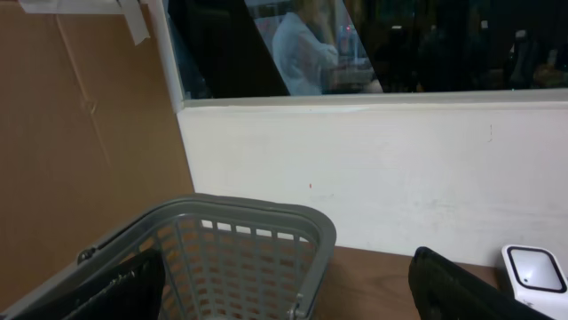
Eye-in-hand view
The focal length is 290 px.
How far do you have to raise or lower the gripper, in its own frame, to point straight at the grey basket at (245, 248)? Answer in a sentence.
The gripper's vertical error to the grey basket at (245, 248), expressed in its own frame, is 24.3 centimeters down.

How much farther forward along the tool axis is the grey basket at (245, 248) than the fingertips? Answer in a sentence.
The forward distance from the fingertips along the gripper's axis to the grey basket at (245, 248) is 26.6 centimeters.

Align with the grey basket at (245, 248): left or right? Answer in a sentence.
The grey basket at (245, 248) lies to the gripper's left.

